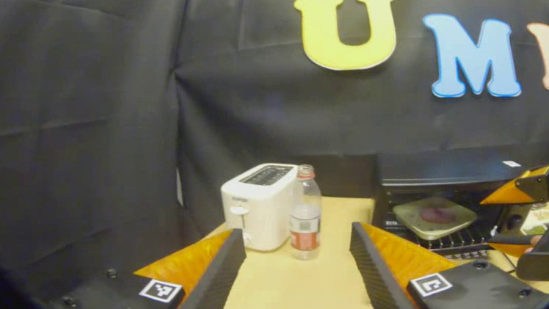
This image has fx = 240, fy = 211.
For the log: distance between point <455, 44> and the small plastic bottle @ <304, 212> (cm)? Answer in a sentence.

I'd say 75.2 cm.

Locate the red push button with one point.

I can't see the red push button here.

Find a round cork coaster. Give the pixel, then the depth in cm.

I don't see any round cork coaster in this image.

Point to a white toaster.

<257, 205>

